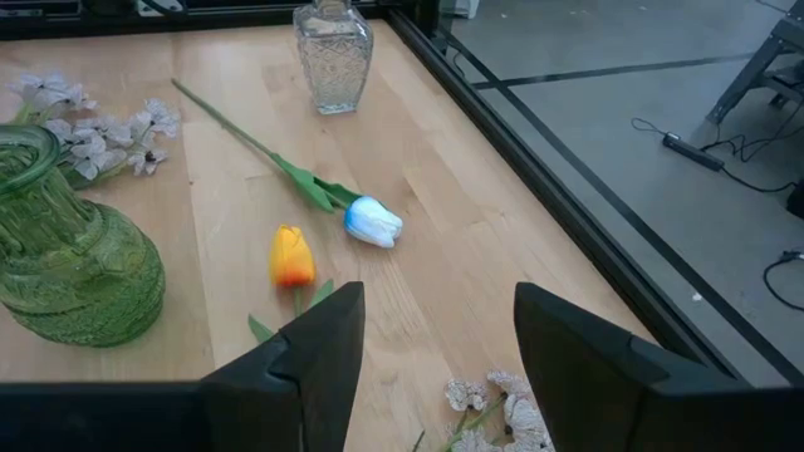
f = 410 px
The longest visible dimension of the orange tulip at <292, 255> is 4.2 centimetres.
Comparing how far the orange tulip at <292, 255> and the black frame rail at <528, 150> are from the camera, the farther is the black frame rail.
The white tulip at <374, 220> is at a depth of 31.6 centimetres.
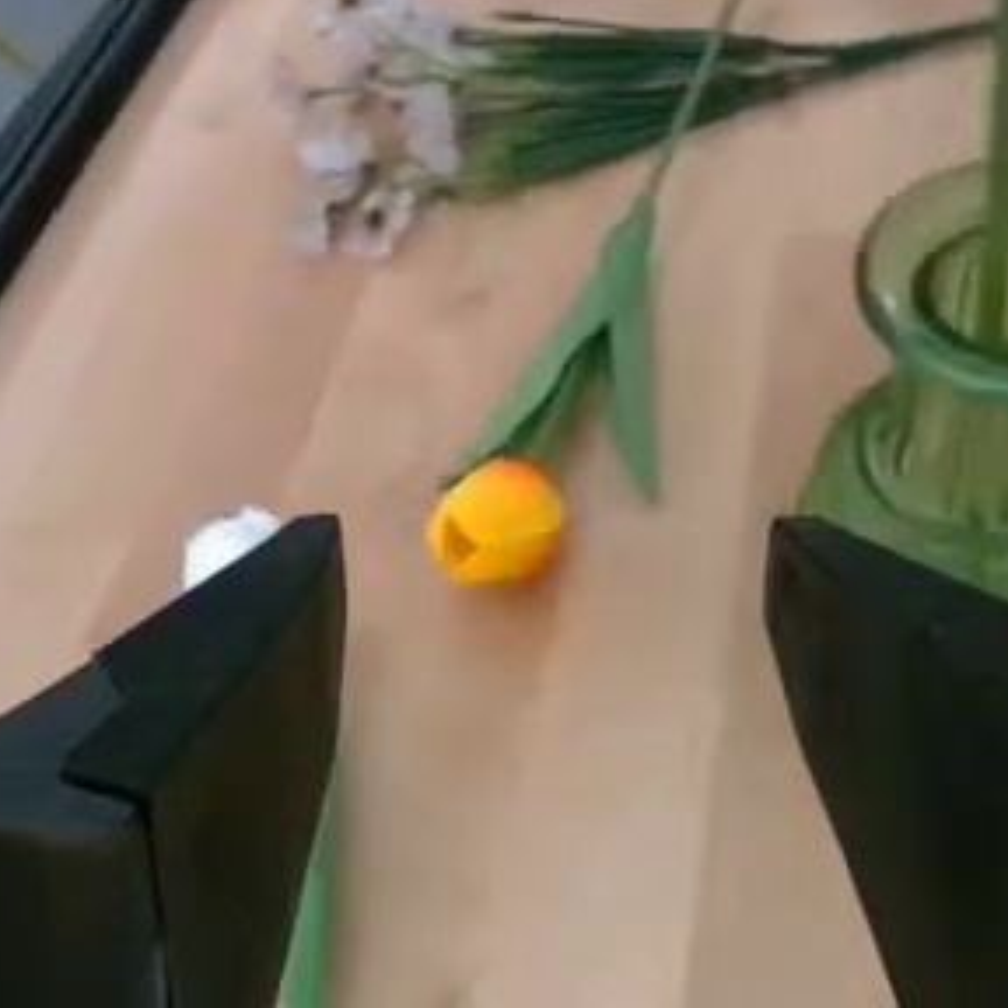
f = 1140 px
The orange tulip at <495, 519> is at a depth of 28.9 centimetres.
